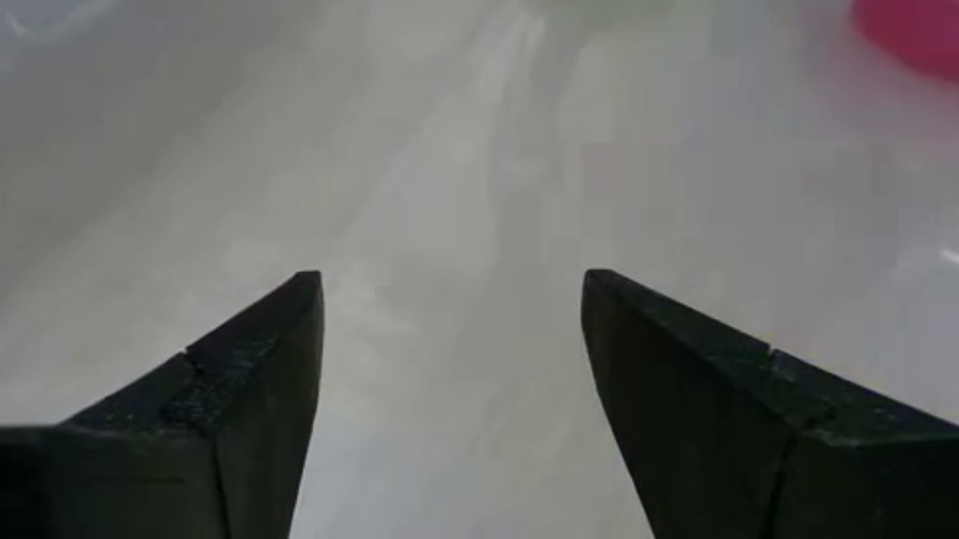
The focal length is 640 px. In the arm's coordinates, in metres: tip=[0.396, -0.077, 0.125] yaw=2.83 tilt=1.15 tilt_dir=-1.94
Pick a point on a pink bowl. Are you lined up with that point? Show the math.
Pink bowl: pixel (938, 6)
Going straight down, the gripper lands: below the image
Offset right in the image ≈ 0.317 m
Offset up in the image ≈ 0.274 m
Image right, in the arm's axes = (cos(yaw), sin(yaw)) = (cos(2.83), sin(2.83)) = (-0.952, 0.307)
Image up, in the arm's axes = (-sin(yaw), cos(yaw)) = (-0.307, -0.952)
Move = offset right · image right + offset up · image up = 0.317 · (-0.952, 0.307) + 0.274 · (-0.307, -0.952) = (-0.386, -0.164) m
New position = tip + move = (0.396, -0.077) + (-0.386, -0.164) = (0.010, -0.241) m
Distance to move = √((-0.386)² + (-0.164)²) = 0.419 m
Lined up (within 0.02 m)? 0.419 ≥ 0.02, so no
